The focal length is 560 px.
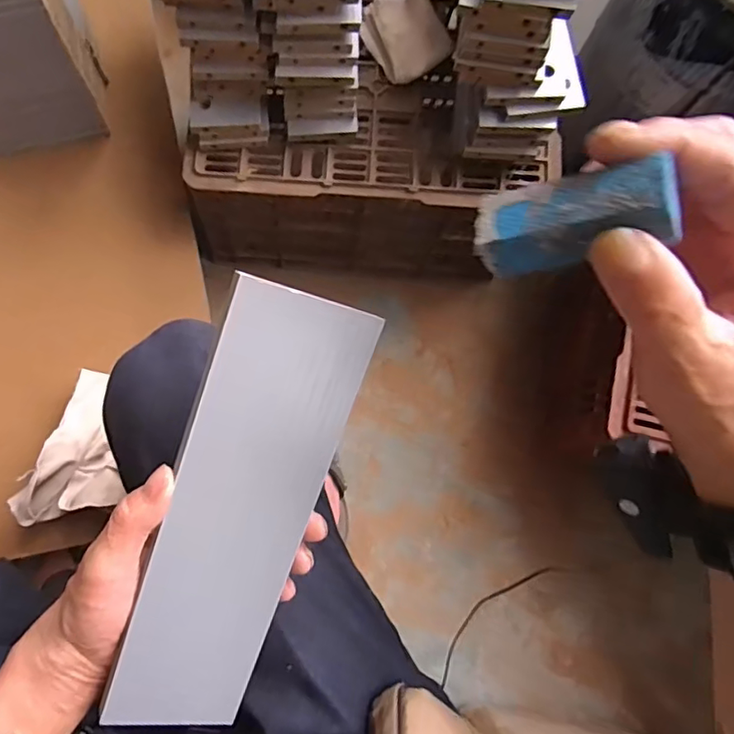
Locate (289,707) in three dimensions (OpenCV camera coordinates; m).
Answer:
(-0.054, 0.230, 0.365)

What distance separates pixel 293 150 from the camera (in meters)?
0.676

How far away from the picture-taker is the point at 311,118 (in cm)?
65.1

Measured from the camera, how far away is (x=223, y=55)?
579mm

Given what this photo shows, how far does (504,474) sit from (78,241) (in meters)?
0.706

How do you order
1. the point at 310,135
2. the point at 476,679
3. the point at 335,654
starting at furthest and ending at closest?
the point at 476,679 → the point at 310,135 → the point at 335,654

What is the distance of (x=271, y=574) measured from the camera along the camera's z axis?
31.8cm

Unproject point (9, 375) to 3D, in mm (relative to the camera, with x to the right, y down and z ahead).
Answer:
(-469, 11, 667)

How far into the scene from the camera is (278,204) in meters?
0.734

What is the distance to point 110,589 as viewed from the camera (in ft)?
0.893

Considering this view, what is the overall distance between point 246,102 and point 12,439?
19.90 inches

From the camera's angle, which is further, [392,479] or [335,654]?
[392,479]

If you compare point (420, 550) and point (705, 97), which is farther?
point (420, 550)

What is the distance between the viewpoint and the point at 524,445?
879mm

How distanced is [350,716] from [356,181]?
55.1 cm

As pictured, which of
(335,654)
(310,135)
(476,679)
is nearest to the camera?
(335,654)

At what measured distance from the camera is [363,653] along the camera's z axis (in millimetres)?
395

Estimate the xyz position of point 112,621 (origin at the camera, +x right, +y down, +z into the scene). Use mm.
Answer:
(-139, 138, 280)

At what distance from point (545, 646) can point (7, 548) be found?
2.411 feet

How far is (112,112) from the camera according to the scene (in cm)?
75.3

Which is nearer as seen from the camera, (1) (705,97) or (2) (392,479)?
(1) (705,97)

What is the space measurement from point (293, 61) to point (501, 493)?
645 mm

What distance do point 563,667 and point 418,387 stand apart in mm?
444
